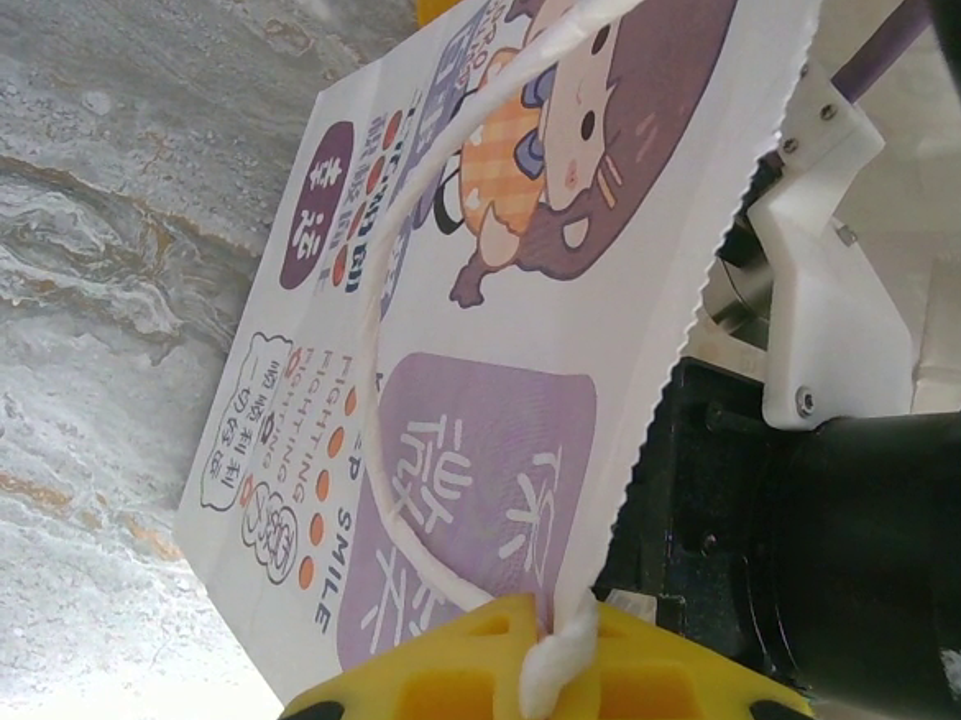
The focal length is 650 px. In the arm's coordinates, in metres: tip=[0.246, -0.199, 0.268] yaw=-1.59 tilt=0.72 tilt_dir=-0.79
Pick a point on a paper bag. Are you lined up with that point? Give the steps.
Paper bag: at (552, 257)
Going straight down, the gripper lands at: (464, 594)
Offset right in the picture ≈ 0.008 m
Offset up in the picture ≈ 0.058 m
Picture right, in the arm's axes = (cos(yaw), sin(yaw)) = (cos(-1.59), sin(-1.59)) = (-0.019, -1.000)
Picture up, in the arm's axes = (-sin(yaw), cos(yaw)) = (1.000, -0.019)
Move = offset right × picture right + offset up × picture up = 0.008 × (-0.019, -1.000) + 0.058 × (1.000, -0.019) = (0.058, -0.009) m
New position = tip + move = (0.246, -0.199) + (0.058, -0.009) = (0.304, -0.208) m
Length of the move = √(0.058² + (-0.009)²) = 0.059 m
Lined up (within 0.02 m)? 0.059 ≥ 0.02, so no
